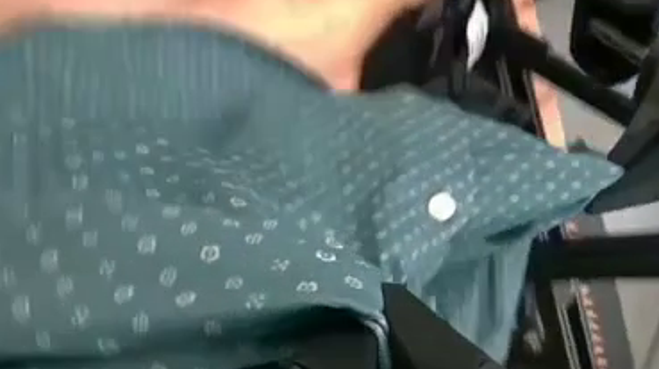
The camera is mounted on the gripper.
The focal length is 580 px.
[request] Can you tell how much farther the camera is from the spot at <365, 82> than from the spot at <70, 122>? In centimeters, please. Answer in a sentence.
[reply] Depth difference is 18.7 cm.
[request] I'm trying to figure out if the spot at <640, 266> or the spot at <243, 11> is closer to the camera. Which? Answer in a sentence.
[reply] The spot at <243, 11> is closer to the camera.
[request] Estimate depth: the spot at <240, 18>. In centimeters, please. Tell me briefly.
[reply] 33.8 cm, roughly.
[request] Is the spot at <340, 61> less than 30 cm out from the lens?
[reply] no
